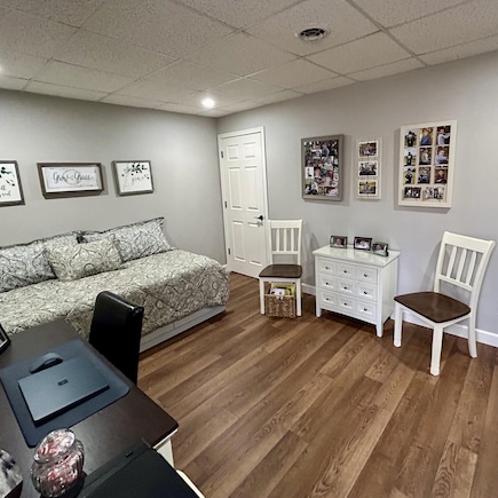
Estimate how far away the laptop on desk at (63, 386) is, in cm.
106.4
